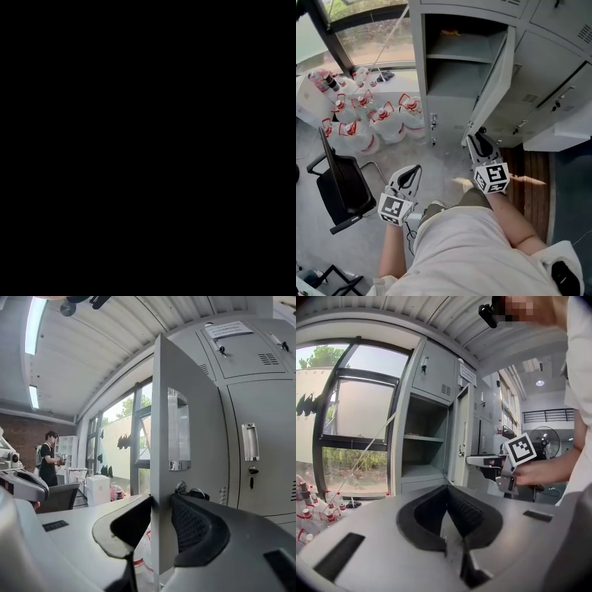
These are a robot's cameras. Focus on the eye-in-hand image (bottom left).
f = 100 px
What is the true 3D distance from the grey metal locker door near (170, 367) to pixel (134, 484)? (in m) 1.515 m
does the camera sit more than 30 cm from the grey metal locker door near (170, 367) no
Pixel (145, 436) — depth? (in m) 1.569 m
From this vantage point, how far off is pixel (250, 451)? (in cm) 17.8 cm
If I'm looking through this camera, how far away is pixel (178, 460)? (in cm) 11.4 cm
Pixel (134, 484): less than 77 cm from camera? no
